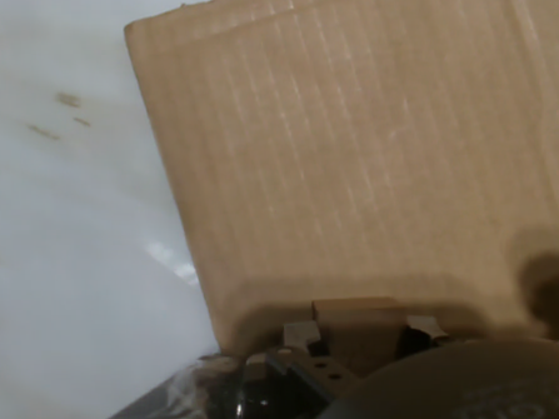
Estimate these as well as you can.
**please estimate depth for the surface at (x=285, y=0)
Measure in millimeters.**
228 millimeters

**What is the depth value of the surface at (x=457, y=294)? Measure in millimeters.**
225 millimeters

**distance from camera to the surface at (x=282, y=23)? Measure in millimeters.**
227 millimeters

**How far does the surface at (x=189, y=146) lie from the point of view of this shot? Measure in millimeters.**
224 millimeters

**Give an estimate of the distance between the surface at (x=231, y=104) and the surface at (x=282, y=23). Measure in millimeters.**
38 millimeters

